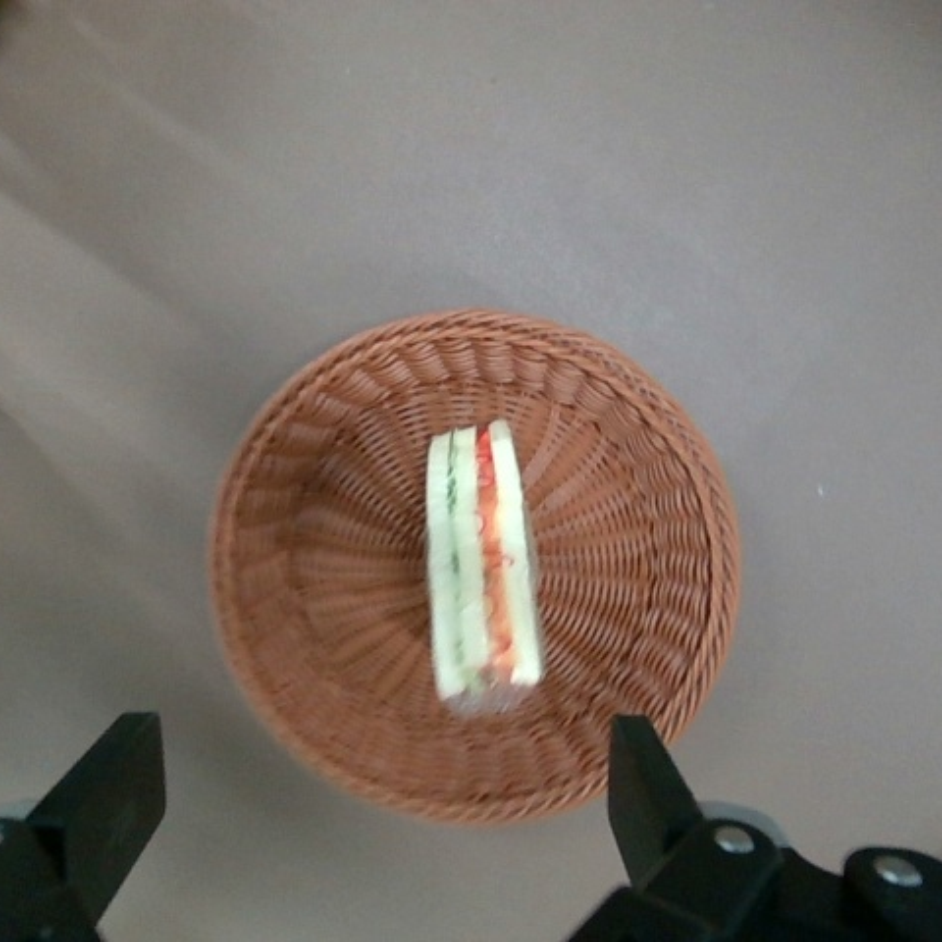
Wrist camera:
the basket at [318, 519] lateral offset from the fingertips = Left: 0.06 metres.
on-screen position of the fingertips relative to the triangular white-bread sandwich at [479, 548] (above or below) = Below.
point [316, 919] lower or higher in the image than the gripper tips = Lower.
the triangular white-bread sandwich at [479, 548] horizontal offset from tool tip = Right: 0.03 metres.
